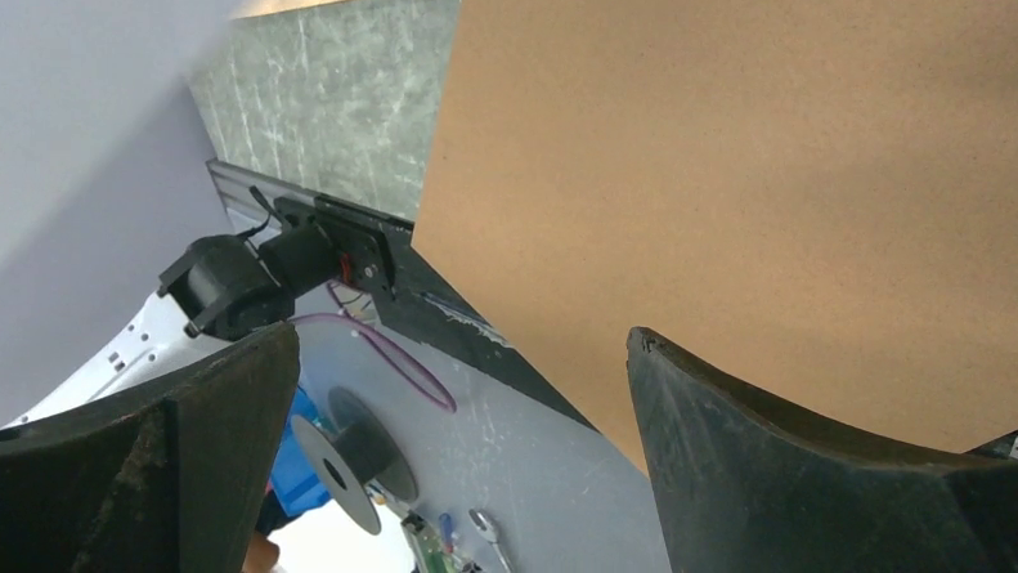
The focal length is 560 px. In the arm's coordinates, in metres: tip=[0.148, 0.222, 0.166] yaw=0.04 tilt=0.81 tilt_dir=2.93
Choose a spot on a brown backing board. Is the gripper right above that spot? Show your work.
Brown backing board: at (723, 166)
Where the gripper would land: (731, 144)
Error right in the image: about 0.000 m
Error up in the image: about -0.010 m
Image right, in the arm's axes = (cos(yaw), sin(yaw)) = (cos(0.04), sin(0.04)) = (0.999, 0.040)
Image up, in the arm's axes = (-sin(yaw), cos(yaw)) = (-0.040, 0.999)
Move = error right * image right + error up * image up = 0.000 * (0.999, 0.040) + (-0.010) * (-0.040, 0.999) = (0.000, -0.010) m
New position = tip + move = (0.148, 0.222) + (0.000, -0.010) = (0.148, 0.212) m
Distance to move = sqrt(0.000^2 + (-0.010)^2) = 0.010 m
Lined up (within 0.02 m)? 0.010 < 0.02, so yes
